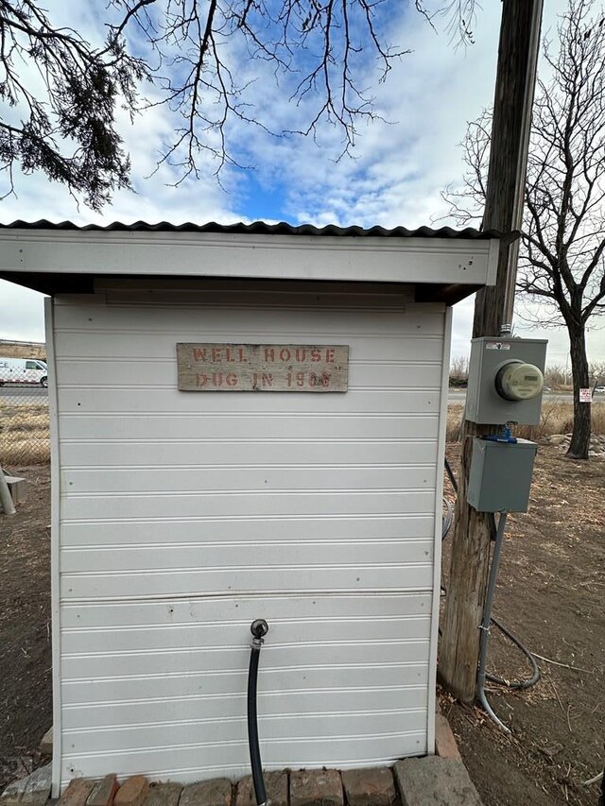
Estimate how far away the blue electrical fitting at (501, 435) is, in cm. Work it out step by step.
Edges: (483, 439), (517, 439)
Actual span ≈ 17.8 cm
Span in pixels = 517 − 483 = 34 px
Focal length ≈ 360 px
Distance from the camera = focal length × actual span / span in pixels = 360 × 17.8 / 34 = 188.5 cm
